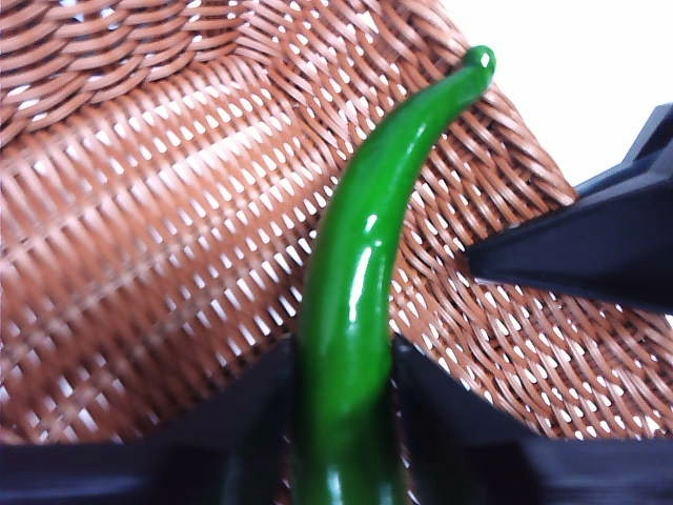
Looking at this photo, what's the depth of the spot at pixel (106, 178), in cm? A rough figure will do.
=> The spot at pixel (106, 178) sits about 16 centimeters away.
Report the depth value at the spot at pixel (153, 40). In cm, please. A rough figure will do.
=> The depth is 17 centimeters.
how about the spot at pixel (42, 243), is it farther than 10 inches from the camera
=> No.
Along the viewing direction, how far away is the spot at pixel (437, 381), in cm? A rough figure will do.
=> 11 centimeters, roughly.
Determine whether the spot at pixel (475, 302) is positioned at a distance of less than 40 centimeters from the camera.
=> Yes.
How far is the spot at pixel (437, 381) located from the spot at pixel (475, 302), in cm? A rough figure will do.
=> Looks like 11 centimeters.
